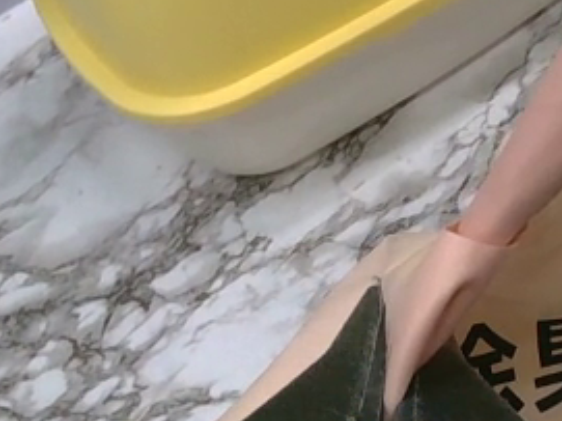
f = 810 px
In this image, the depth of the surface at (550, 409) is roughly 16 centimetres.
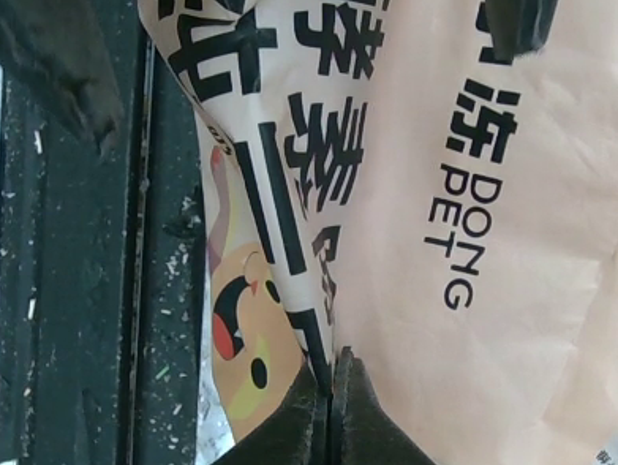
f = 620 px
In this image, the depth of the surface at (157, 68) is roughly 31 centimetres.
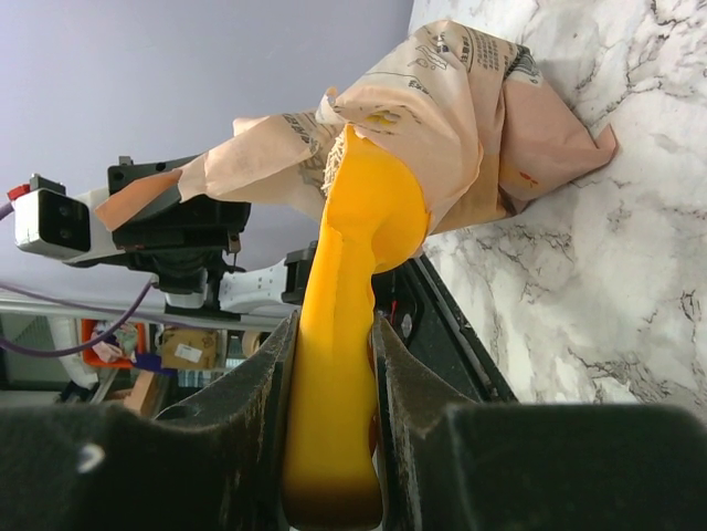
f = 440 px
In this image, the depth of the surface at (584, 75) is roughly 26 centimetres.
